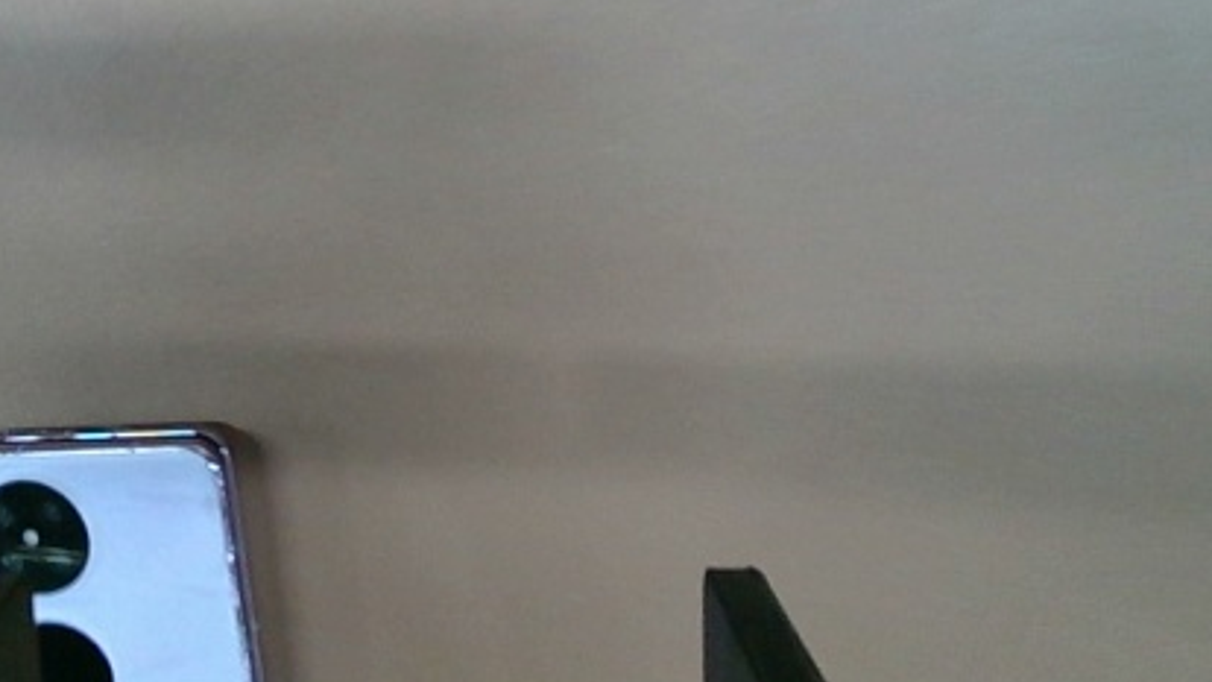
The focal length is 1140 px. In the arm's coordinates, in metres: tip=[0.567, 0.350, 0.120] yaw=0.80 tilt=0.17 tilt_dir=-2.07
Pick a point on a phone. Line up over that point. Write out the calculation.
Phone: at (118, 513)
Where the gripper would land: (480, 340)
Error right in the picture ≈ -0.090 m
Error up in the picture ≈ -0.043 m
Picture right, in the arm's axes = (cos(yaw), sin(yaw)) = (cos(0.80), sin(0.80)) = (0.697, 0.717)
Picture up, in the arm's axes = (-sin(yaw), cos(yaw)) = (-0.717, 0.697)
Move = error right × picture right + error up × picture up = -0.090 × (0.697, 0.717) + (-0.043) × (-0.717, 0.697) = (-0.032, -0.095) m
Target = tip + move = (0.567, 0.350) + (-0.032, -0.095) = (0.535, 0.255) m
Length of the move = √((-0.032)² + (-0.095)²) = 0.100 m
Already lined up (within 0.02 m)? 0.100 ≥ 0.02, so no
